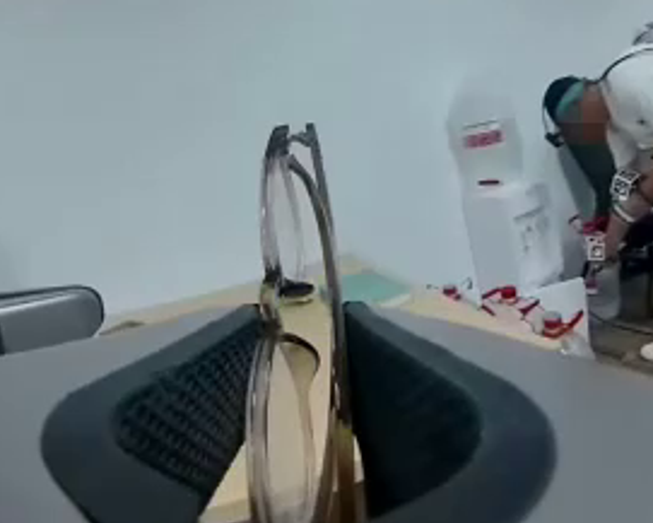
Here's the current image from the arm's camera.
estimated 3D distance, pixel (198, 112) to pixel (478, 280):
160 cm
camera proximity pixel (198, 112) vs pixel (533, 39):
Pixel (198, 112)
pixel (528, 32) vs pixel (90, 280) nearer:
Pixel (90, 280)
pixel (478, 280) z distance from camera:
193 cm
